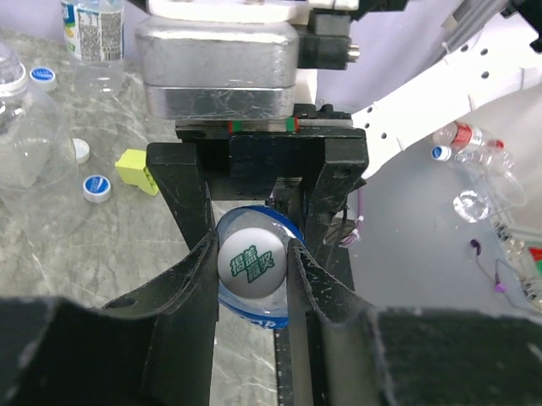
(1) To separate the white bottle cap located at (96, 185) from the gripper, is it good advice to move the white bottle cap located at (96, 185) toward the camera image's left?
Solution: yes
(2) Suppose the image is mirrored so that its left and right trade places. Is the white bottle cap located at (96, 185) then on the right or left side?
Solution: right
